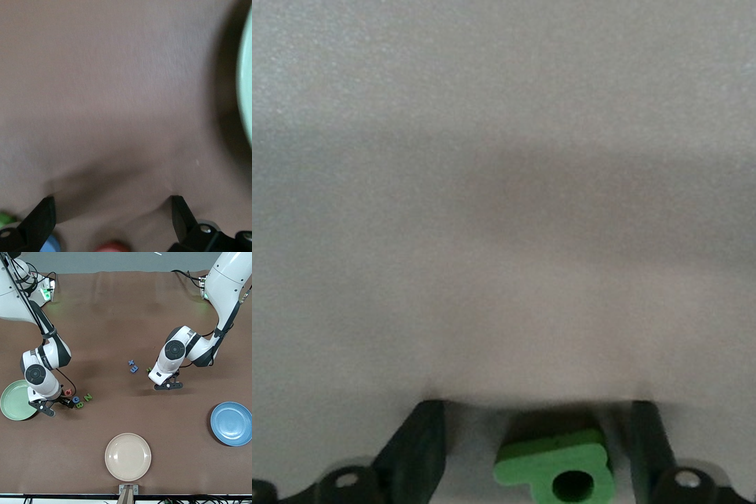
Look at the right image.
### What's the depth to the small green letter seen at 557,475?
6.0 in

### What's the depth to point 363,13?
5.2 in

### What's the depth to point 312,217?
5.7 in

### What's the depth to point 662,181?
5.2 in

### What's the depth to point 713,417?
5.7 in

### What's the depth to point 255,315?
6.0 in

